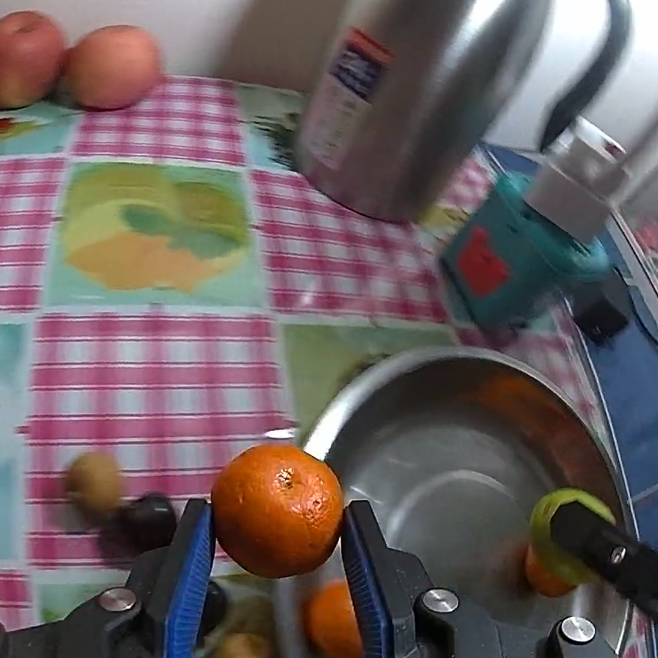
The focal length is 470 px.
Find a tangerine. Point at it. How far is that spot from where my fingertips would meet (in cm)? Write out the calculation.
Where the fingertips would meet: pixel (271, 510), depth ≈ 13.1 cm
Tangerine: pixel (279, 507), depth ≈ 11.4 cm
Ahead = object depth - fingertip depth = 11.4 - 13.1 = -1.7 cm
Right of the fingertips ≈ 0.2 cm
Down from the fingertips ≈ -0.5 cm
Total distance = √(ahead² + right² + down²) = √((-1.7)² + 0.2² + (-0.5)²) = 1.8 cm
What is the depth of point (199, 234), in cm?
26.2
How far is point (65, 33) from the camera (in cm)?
27.2
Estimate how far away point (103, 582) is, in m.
0.176
